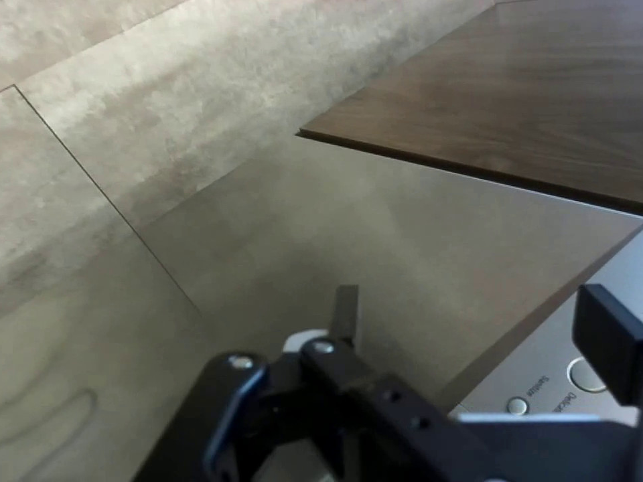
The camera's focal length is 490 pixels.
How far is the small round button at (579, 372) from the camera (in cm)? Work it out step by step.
Actual span ~ 2.1 cm
Edges: (571, 361), (594, 392)
Span in the image = sqrt((594 - 571)**2 + (392 - 361)**2) = 39 px
Depth = focal length * actual span / span in the image = 490 * 2.1 / 39 = 26.4 cm
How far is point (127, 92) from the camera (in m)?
0.791
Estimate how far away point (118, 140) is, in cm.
80.5
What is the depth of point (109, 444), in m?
0.375
